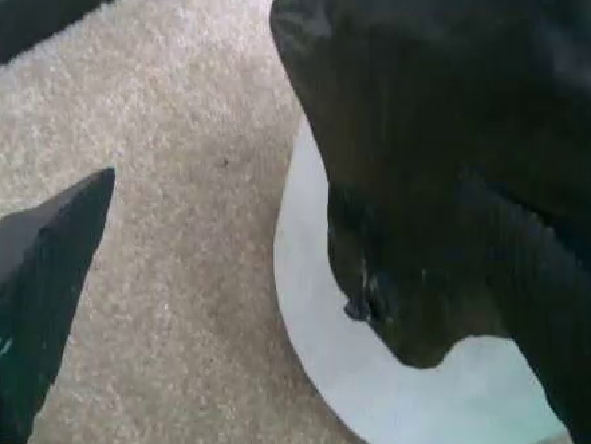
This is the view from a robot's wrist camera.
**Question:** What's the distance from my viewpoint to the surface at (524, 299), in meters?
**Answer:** 0.103 meters

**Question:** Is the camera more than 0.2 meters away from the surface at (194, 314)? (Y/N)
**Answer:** Y

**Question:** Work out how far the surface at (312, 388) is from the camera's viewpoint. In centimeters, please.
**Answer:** 30.5 centimeters

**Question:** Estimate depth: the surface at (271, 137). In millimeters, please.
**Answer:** 414 millimeters

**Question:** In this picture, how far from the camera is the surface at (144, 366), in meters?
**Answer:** 0.277 meters

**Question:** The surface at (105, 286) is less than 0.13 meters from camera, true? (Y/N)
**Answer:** N

